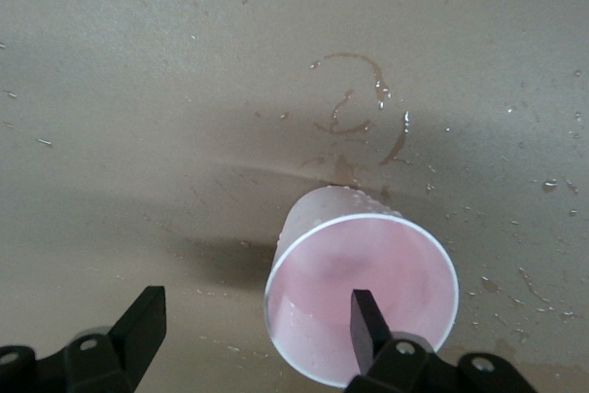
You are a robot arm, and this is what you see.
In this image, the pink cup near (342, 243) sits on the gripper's right.
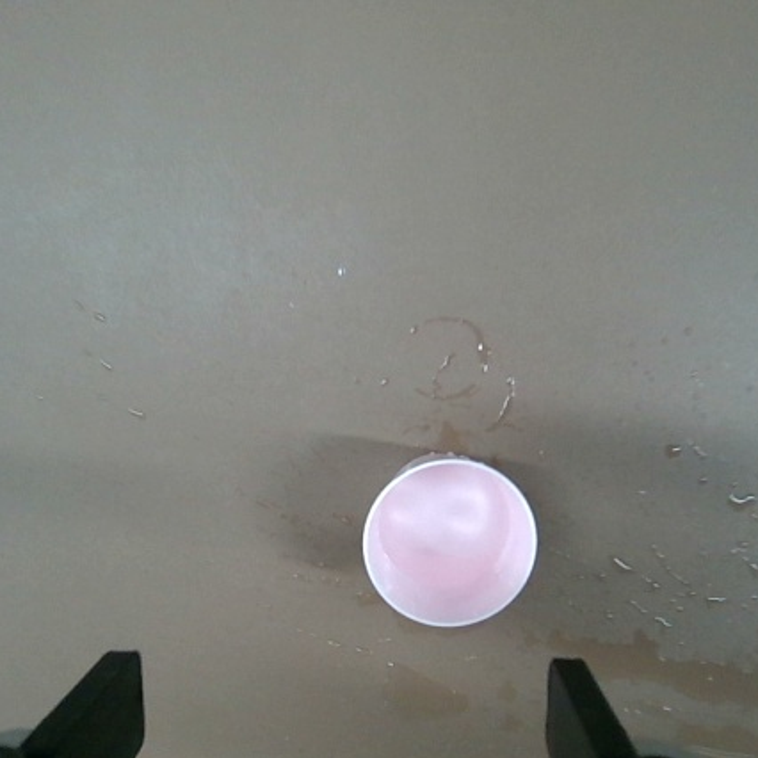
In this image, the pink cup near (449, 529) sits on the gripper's right.
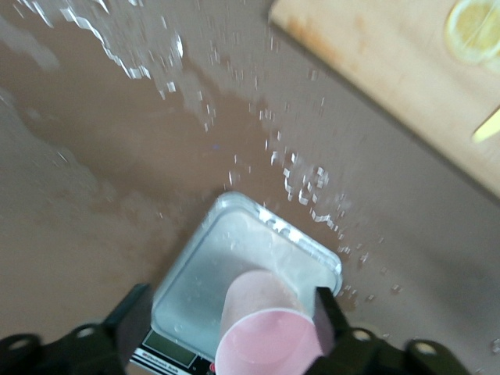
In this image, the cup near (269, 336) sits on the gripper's right.
